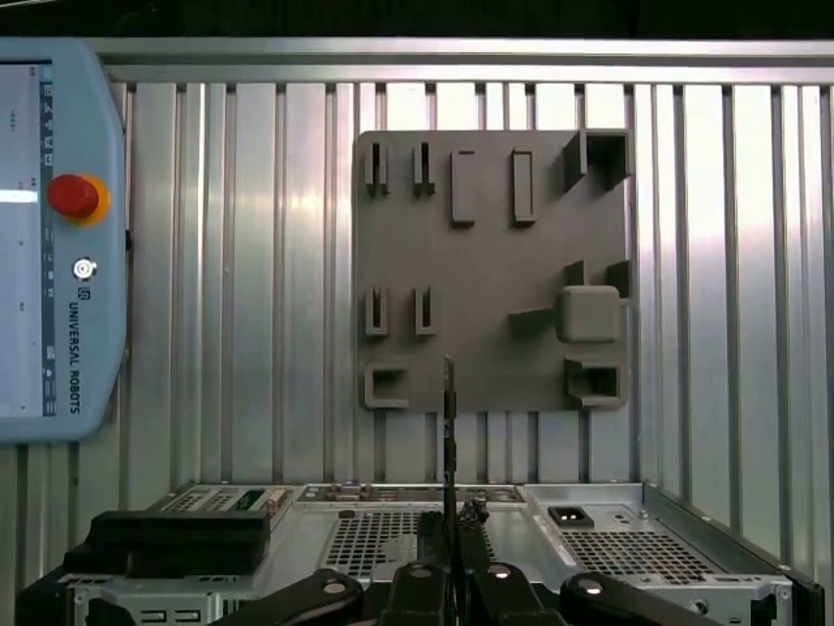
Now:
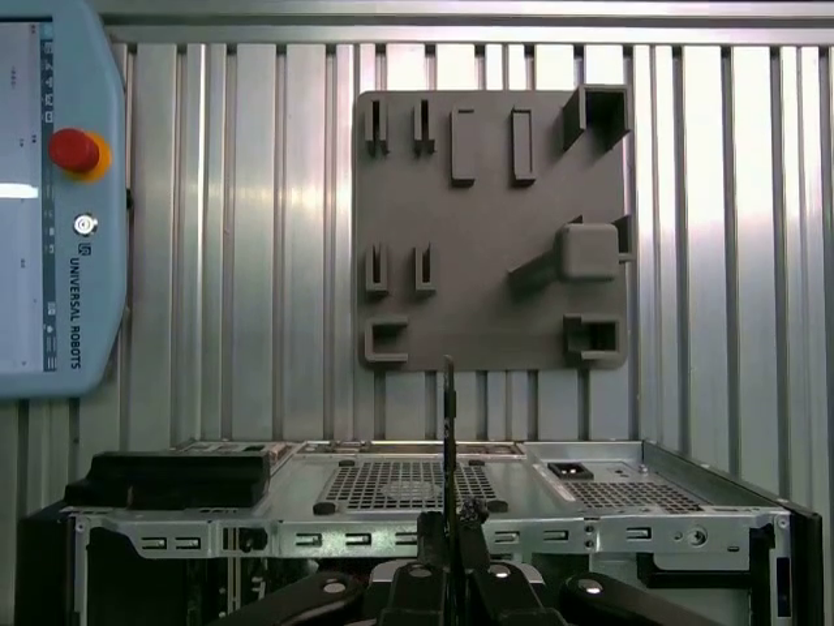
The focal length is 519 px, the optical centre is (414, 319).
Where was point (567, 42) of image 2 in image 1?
[568, 81]
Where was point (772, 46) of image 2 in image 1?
[773, 85]
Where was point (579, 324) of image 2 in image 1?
[579, 368]
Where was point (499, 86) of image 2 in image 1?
[500, 126]
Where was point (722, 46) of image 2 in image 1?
[723, 85]
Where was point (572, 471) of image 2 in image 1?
[573, 517]
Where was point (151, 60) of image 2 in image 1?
[151, 98]
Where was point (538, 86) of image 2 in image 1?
[539, 126]
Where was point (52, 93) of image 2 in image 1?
[52, 136]
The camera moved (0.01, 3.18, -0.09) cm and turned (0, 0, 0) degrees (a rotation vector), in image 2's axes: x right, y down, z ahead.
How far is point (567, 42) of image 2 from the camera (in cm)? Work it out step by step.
Match in image 1: (568, 81)
Lens distortion: small
With the camera's turn undone = (568, 81) rotated by (0, 0, 0) degrees = (568, 81)
Disparity in y = 81 − 42 = 39 px
Pixels from centre = 81 − 319 = -238 px
Depth = (focal length × move down − pixels from centre × move ahead) ÷ disparity = (519 × 3.18 − (-238) × (-0.09)) ÷ 39 = (1650.42 − 21.42) ÷ 39 = 1629 ÷ 39 = 41.8 cm
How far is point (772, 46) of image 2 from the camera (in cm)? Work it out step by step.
Match in image 1: (773, 85)
Lens distortion: small
With the camera's turn undone = (773, 85) rotated by (0, 0, 0) degrees = (773, 85)
Disparity in y = 85 − 46 = 39 px
Pixels from centre = 85 − 319 = -234 px
Depth = (focal length × move down − pixels from centre × move ahead) ÷ disparity = (519 × 3.18 − (-234) × (-0.09)) ÷ 39 = (1650.42 − 21.06) ÷ 39 = 1629.36 ÷ 39 = 41.8 cm
